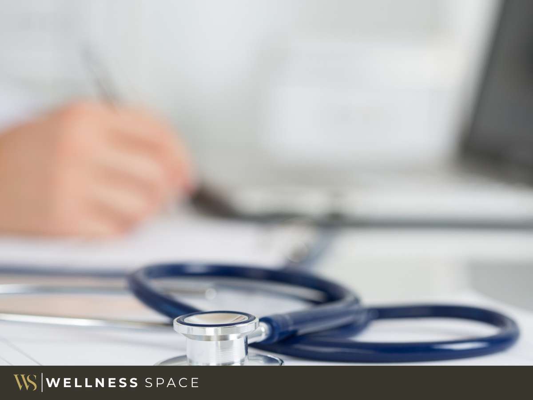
| camera depth of the stethoscope near (306,325) | 0.41m |
| camera depth of the stethoscope chest piece | 0.36m |
| 3D dist the stethoscope chest piece near (219,339) to the stethoscope near (306,325) | 0.06m |
